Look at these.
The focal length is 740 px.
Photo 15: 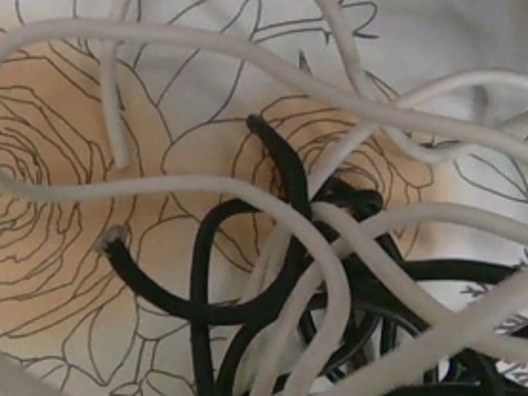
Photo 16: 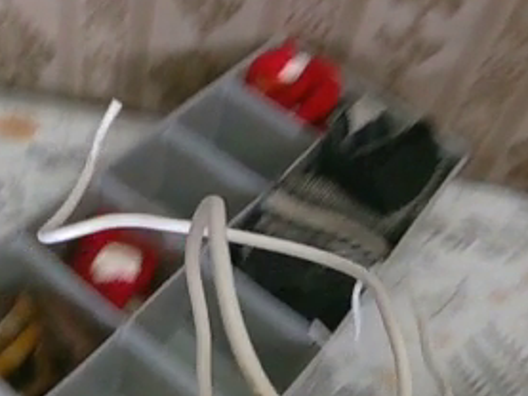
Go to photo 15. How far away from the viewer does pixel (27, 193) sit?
3.5 inches
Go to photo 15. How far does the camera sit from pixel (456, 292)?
3.9 inches
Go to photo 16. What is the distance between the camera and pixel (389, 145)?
18.6 inches
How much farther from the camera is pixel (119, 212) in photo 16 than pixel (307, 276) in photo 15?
12.8 inches
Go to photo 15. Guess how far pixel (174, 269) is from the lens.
3.7 inches
